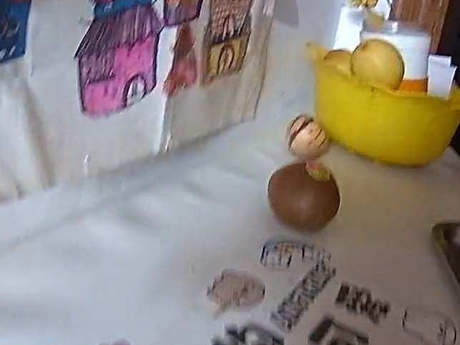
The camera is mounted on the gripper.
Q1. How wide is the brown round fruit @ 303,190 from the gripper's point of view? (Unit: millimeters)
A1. 56 mm

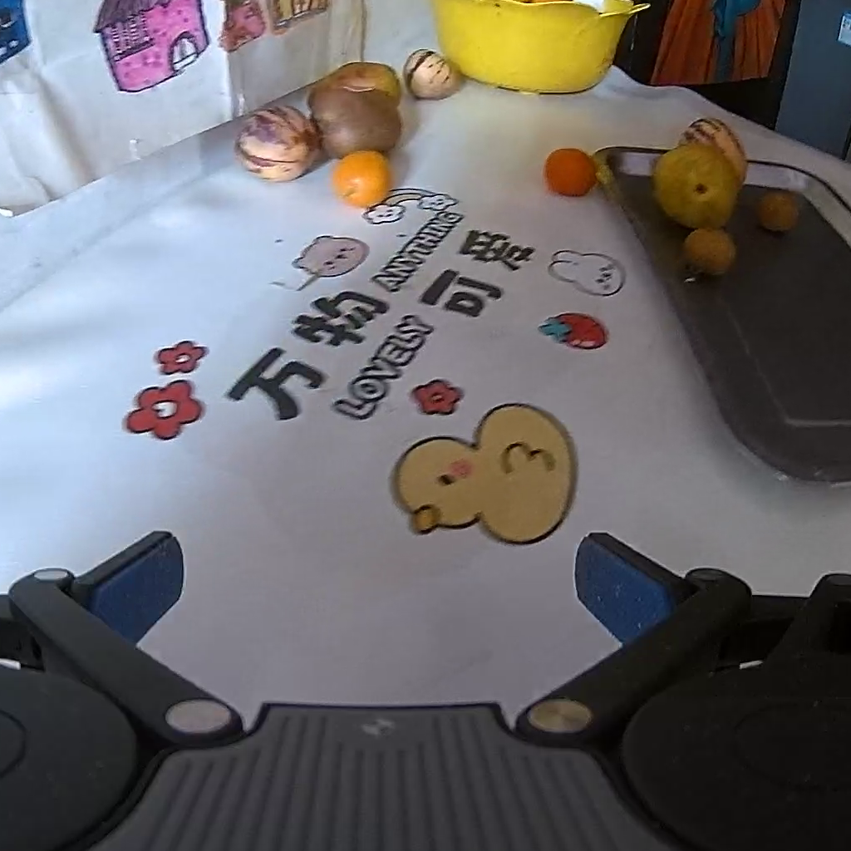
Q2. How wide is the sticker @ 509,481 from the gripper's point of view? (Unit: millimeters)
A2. 66 mm

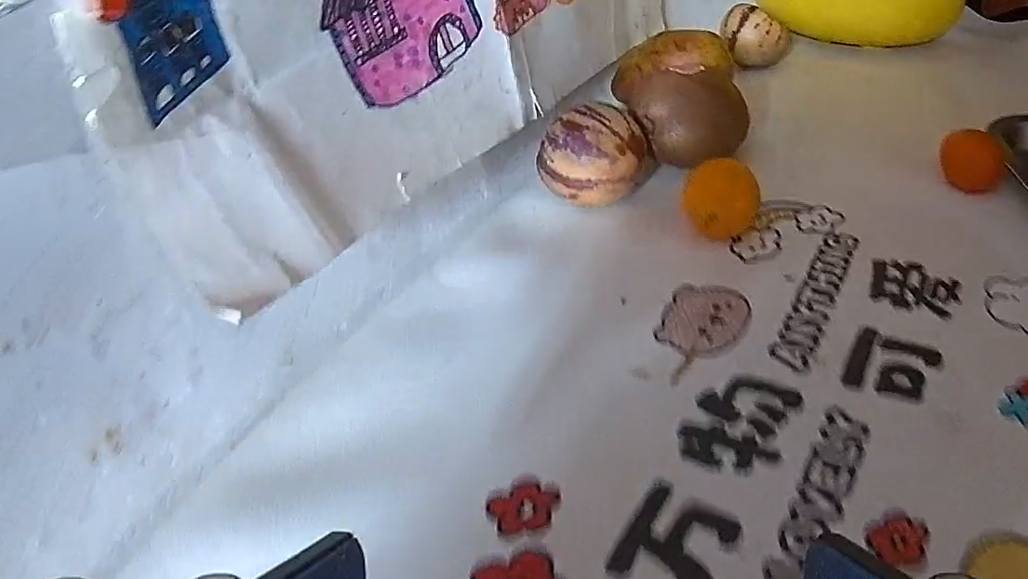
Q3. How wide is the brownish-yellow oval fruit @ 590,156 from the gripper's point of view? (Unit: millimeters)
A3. 48 mm

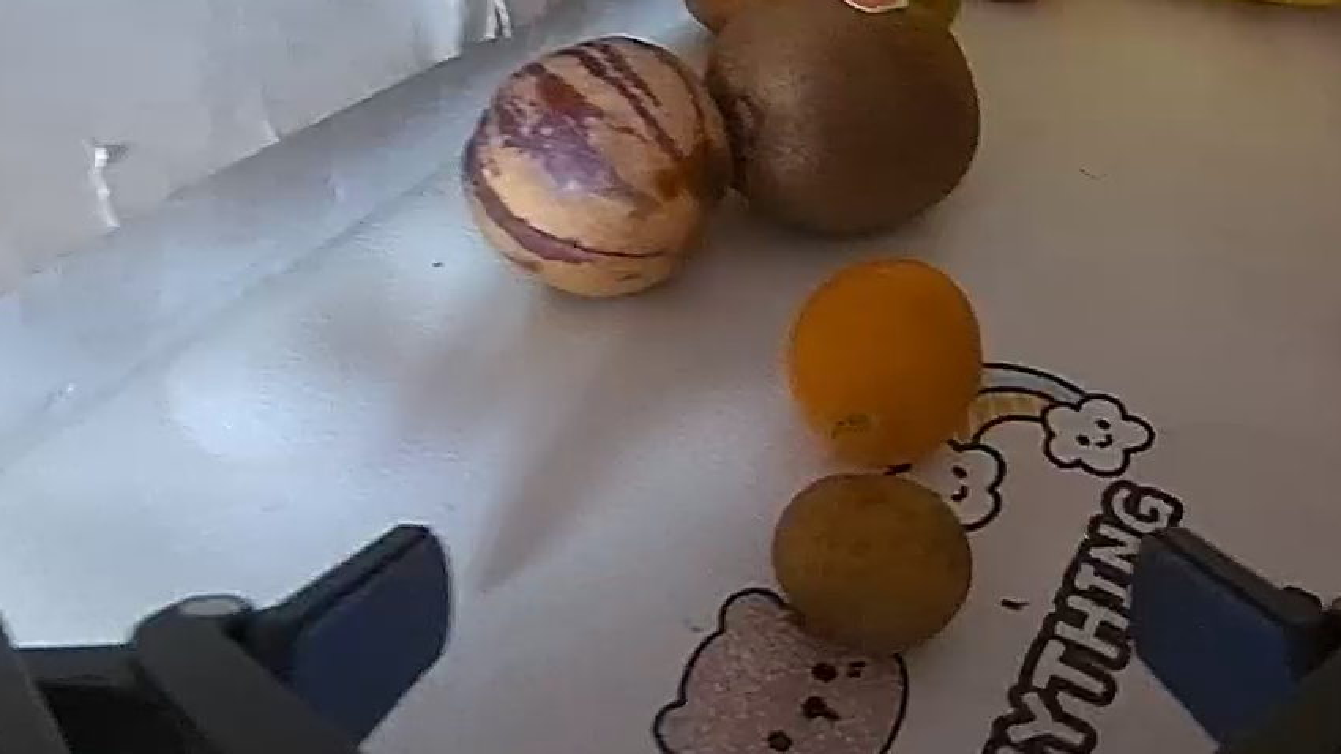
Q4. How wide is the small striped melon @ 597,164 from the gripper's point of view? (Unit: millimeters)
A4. 45 mm

